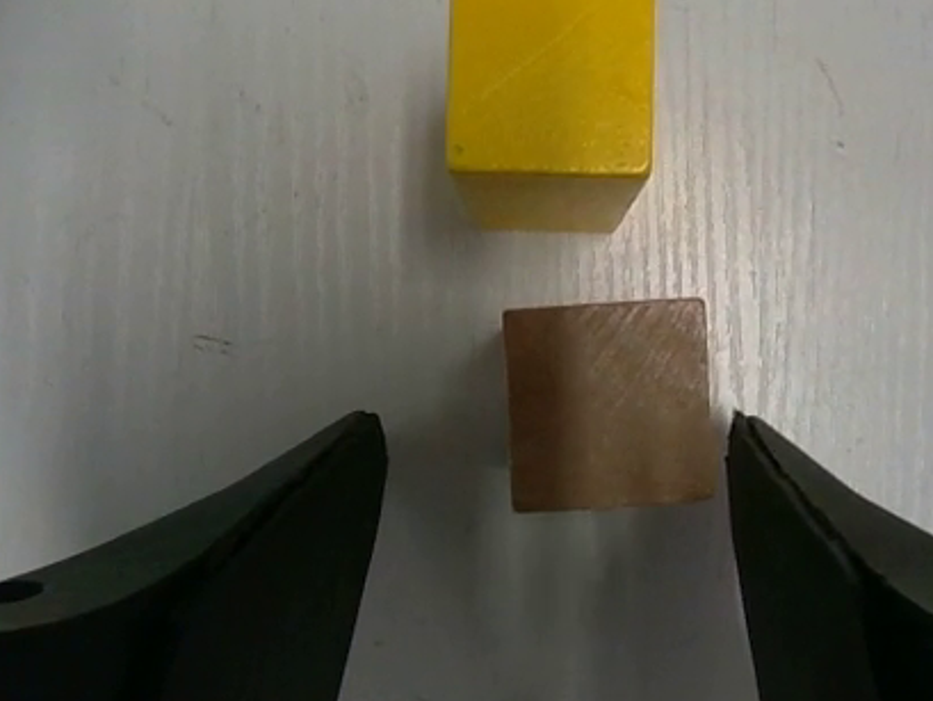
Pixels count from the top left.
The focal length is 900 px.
Operator: To put the plain brown cube seen at (607, 380) at the image centre by sliding the object itself, should it move right or left?
Robot: left
Operator: Would the plain brown cube seen at (607, 380) have to move leftward in the picture to reach its centre?
Robot: yes
